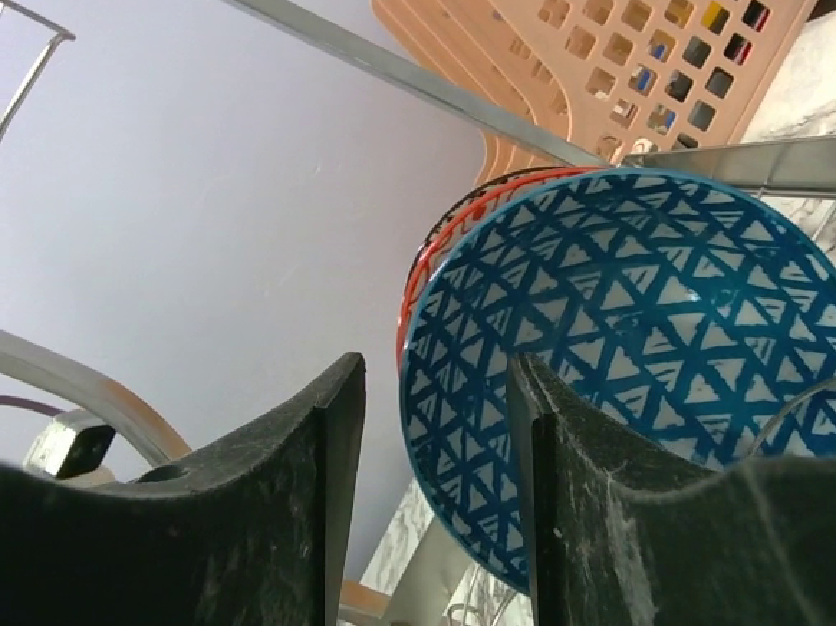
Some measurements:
The way the blue triangle-patterned bowl located at 647,361 must go, vertically in the frame, to land at the dish rack located at 345,52 is up.
Carrying the dish rack located at 345,52 to the blue triangle-patterned bowl located at 647,361 means a horizontal move to the right in the frame.
